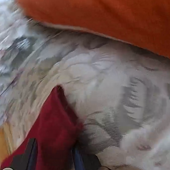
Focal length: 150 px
- How far away from the viewer does the spot at pixel (x=104, y=161) sit?
- 11.1 centimeters
- what depth is the spot at pixel (x=35, y=108) at
- 22.0 centimeters
- Which of these two is further from the camera: the spot at pixel (x=44, y=63), the spot at pixel (x=99, y=146)?
- the spot at pixel (x=44, y=63)
- Range to the spot at pixel (x=107, y=158)?
- 11.1 centimeters
- What is the true 3D distance from the spot at pixel (x=107, y=158) to the spot at pixel (x=99, y=146)?
- 1.4 centimeters
- Tell me if the spot at pixel (x=81, y=50) is farther away than the spot at pixel (x=109, y=76).
- yes
- What is the Euclidean distance between the spot at pixel (x=35, y=108) and the spot at pixel (x=81, y=50)?
- 11.0 centimeters
